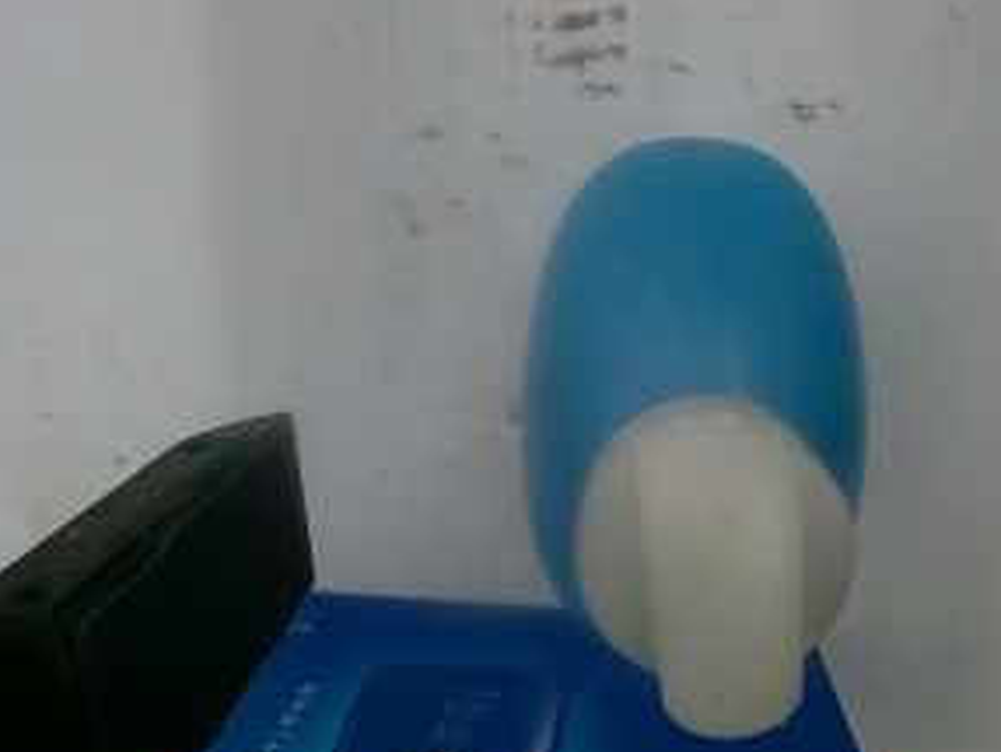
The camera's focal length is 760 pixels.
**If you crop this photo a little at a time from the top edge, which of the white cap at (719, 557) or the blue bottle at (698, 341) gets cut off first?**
The blue bottle.

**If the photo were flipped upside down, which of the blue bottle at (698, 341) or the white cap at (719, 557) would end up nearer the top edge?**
The white cap.

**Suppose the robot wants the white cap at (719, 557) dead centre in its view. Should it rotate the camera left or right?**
Right.

